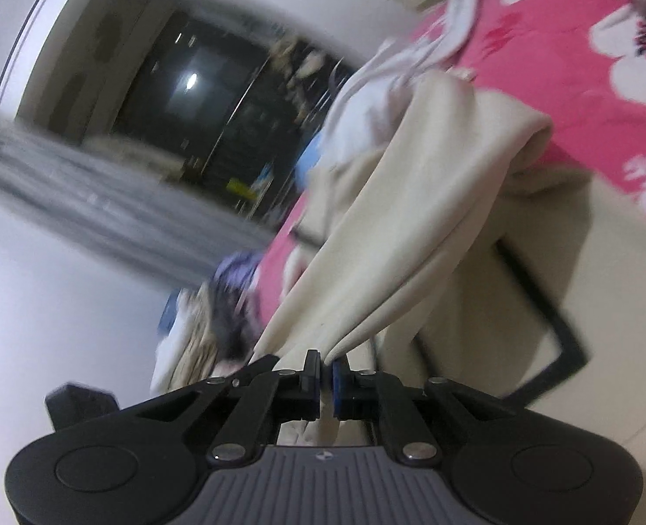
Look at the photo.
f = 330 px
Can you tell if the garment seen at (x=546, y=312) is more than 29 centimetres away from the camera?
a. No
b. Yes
a.

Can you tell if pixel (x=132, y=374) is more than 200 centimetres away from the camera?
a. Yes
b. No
b.

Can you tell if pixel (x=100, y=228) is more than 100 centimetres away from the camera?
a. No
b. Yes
b.

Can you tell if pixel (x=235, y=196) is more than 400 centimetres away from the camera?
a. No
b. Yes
a.

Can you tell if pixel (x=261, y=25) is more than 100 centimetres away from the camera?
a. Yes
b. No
a.

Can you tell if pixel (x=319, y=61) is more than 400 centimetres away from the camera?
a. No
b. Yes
a.

